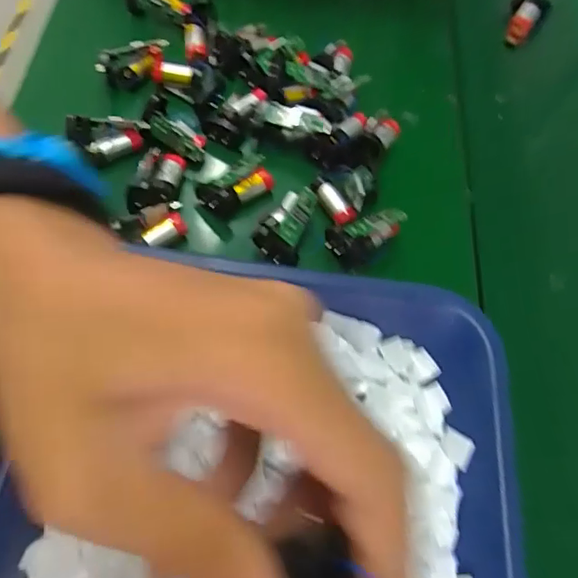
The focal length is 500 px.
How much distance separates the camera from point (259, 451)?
15.3 centimetres

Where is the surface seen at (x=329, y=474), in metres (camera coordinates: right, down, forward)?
(0.008, 0.039, 0.108)

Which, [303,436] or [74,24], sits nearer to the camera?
[303,436]

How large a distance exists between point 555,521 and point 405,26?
1.738ft

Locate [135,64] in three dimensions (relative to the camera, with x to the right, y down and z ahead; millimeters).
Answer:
(-115, -168, 364)

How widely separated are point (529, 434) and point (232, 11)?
0.55 meters

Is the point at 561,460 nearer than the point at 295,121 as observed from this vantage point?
No

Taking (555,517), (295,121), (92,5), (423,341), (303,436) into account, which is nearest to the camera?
(303,436)

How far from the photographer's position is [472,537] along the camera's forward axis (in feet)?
0.86

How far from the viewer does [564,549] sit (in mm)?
522

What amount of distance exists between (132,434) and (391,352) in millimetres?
207

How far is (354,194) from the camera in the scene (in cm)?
31.6

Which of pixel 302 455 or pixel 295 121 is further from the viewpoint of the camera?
pixel 295 121

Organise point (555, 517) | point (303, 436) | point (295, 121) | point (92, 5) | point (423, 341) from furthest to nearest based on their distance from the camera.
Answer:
point (555, 517) → point (92, 5) → point (295, 121) → point (423, 341) → point (303, 436)

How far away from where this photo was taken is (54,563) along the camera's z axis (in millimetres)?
231

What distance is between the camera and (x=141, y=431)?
0.386 feet

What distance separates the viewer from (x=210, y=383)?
0.10 m

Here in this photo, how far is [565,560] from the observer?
20.36 inches

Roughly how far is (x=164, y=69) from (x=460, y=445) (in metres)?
0.32

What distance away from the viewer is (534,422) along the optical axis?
0.57 meters

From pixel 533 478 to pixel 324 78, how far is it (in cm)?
47.0

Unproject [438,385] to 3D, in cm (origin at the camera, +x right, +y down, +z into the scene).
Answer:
(8.6, 5.6, 29.8)

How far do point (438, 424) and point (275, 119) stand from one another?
22.2 centimetres
